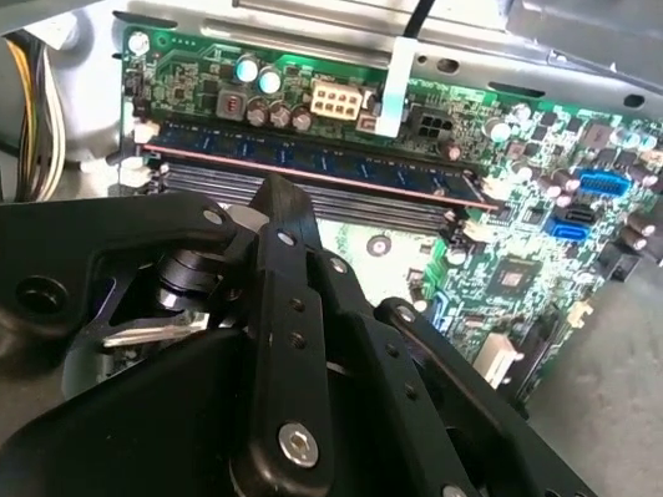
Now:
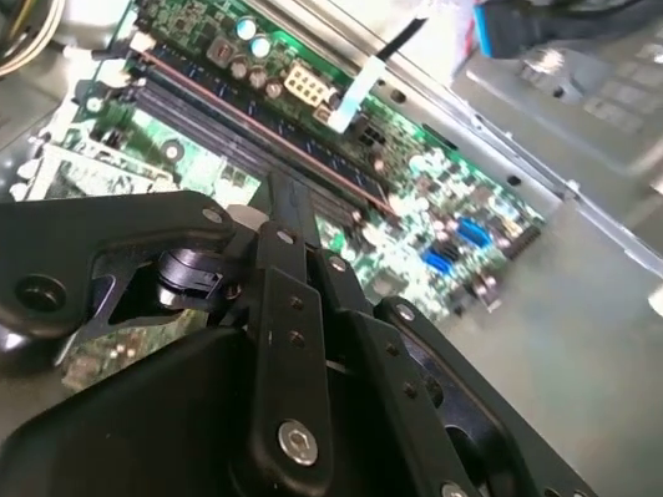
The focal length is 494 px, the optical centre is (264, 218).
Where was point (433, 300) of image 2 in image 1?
[580, 272]
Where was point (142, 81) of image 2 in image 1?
[165, 167]
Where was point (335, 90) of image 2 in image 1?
[371, 92]
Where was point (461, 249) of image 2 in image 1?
[594, 205]
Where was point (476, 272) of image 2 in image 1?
[623, 222]
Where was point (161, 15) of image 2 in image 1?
[157, 93]
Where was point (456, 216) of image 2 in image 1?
[572, 170]
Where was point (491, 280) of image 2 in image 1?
[649, 228]
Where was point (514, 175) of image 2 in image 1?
[631, 93]
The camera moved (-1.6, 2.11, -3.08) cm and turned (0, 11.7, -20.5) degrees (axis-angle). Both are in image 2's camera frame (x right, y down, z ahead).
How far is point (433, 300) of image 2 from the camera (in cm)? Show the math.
Match in image 1: (580, 272)
Lens distortion: small
Without the rotation = (580, 272) rotated by (0, -11.7, 20.5) degrees = (421, 347)
Disparity in y = 347 - 300 = 47 px
Pixels from centre = 347 - 218 = 129 px
Depth = (focal length * move down - pixels from centre * move ahead) / disparity = (494 * 2.11 - 129 * (-3.08)) / 47 = (1042.34 - (-397.32)) / 47 = 1439.66 / 47 = 30.6 cm
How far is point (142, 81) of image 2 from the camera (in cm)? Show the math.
Match in image 1: (165, 167)
Lens distortion: small
Without the rotation = (165, 167) rotated by (0, -11.7, 20.5) degrees = (83, 112)
Disparity in x = 83 - 142 = -59 px
Pixels from centre = 83 - 264 = -181 px
Depth = (focal length * move right - pixels from centre * move ahead) / disparity = (494 * (-1.6) - (-181) * (-3.08)) / (-59) = (-790.4 - 557.48) / (-59) = -1347.88 / (-59) = 22.8 cm
